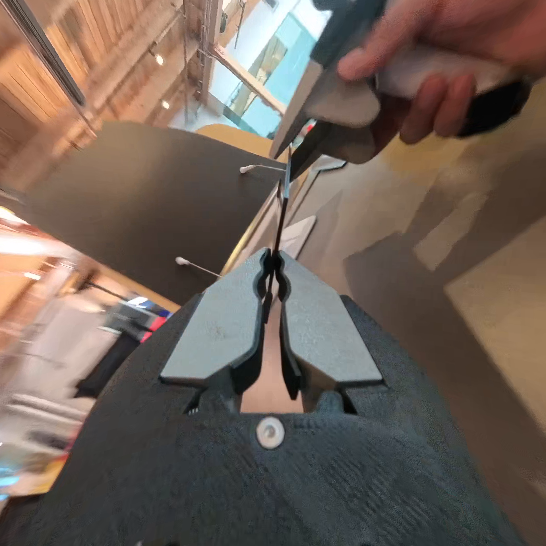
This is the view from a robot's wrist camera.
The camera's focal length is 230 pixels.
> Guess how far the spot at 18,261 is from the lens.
3.945 meters.
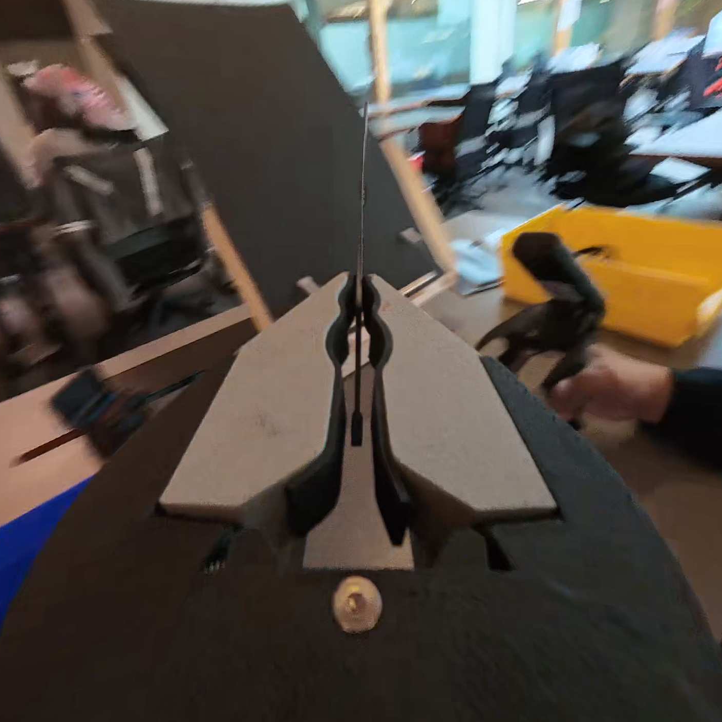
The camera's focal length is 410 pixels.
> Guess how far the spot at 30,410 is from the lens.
0.602 meters.
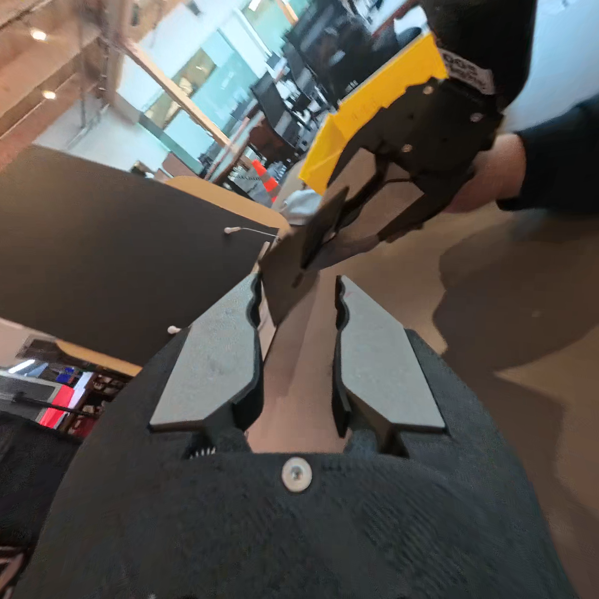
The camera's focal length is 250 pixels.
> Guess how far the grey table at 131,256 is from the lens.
0.375 meters.
